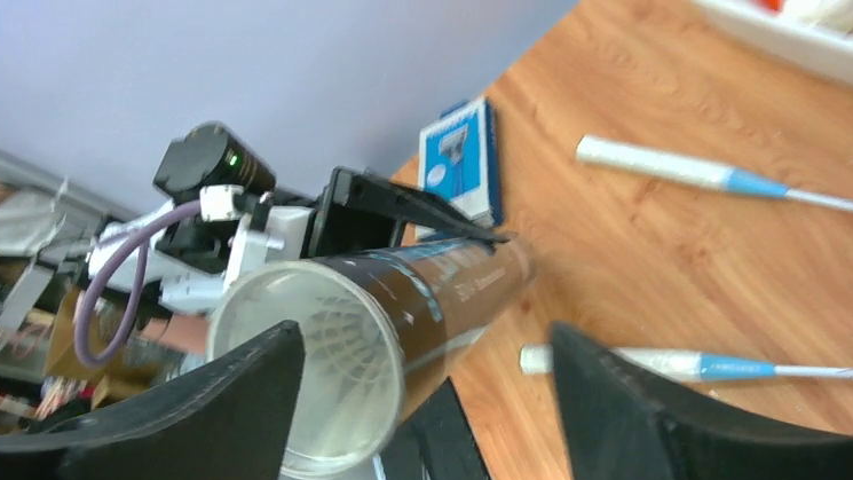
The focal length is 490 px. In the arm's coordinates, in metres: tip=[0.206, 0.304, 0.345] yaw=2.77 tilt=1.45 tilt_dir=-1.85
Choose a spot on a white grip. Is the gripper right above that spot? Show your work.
White grip: at (699, 172)
Going straight down, the gripper lands at: (409, 331)
Gap right in the image ≈ 0.085 m
Gap up in the image ≈ 0.249 m
Image right, in the arm's axes = (cos(yaw), sin(yaw)) = (cos(2.77), sin(2.77)) = (-0.932, 0.363)
Image up, in the arm's axes = (-sin(yaw), cos(yaw)) = (-0.363, -0.932)
Move = gap right × image right + gap up × image up = 0.085 × (-0.932, 0.363) + 0.249 × (-0.363, -0.932) = (-0.170, -0.201) m
Goal = tip + move = (0.206, 0.304) + (-0.170, -0.201) = (0.036, 0.103) m
Distance to move = √((-0.170)² + (-0.201)²) = 0.263 m
Lined up (within 0.02 m)? 0.263 ≥ 0.02, so no
